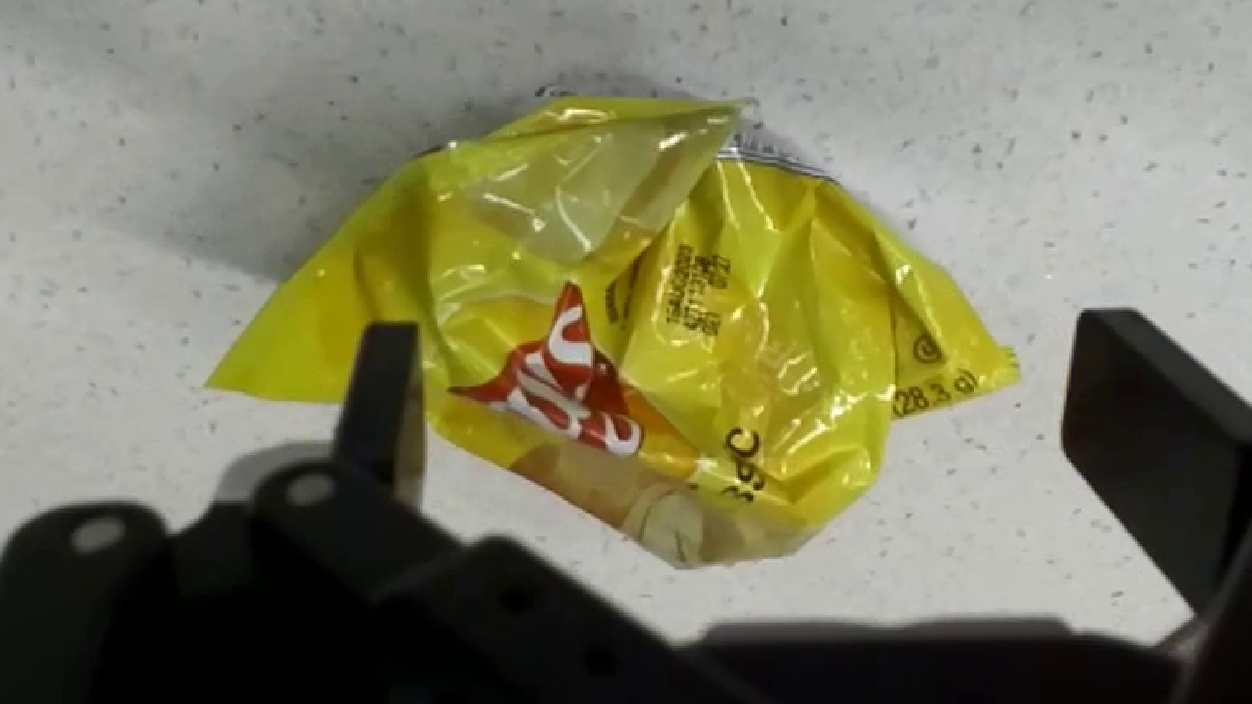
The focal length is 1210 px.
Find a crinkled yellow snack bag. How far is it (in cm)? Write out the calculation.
Position in the image: (687, 327)
Opposite edges: (566, 499), (719, 102)
Size in the image = sqrt((719 - 566)^2 + (499 - 102)^2) = 425 px
Physical size ≈ 9.6 cm
Distance = focal length * physical size / size in the image = 1210 * 9.6 / 425 = 27.3 cm
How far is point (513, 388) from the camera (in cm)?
25.3
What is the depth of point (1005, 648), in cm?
9.6
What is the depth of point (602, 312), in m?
0.256
